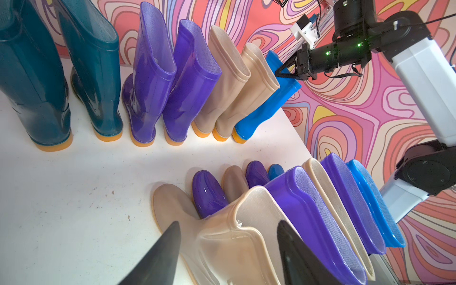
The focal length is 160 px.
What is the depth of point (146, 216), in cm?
35.8
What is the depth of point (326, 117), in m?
0.773
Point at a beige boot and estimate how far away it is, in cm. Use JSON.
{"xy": [315, 171], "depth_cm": 28.9}
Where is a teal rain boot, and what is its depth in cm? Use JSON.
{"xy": [91, 37], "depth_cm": 20.7}
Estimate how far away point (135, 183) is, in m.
0.381
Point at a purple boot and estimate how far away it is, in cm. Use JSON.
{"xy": [146, 89], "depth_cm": 28.1}
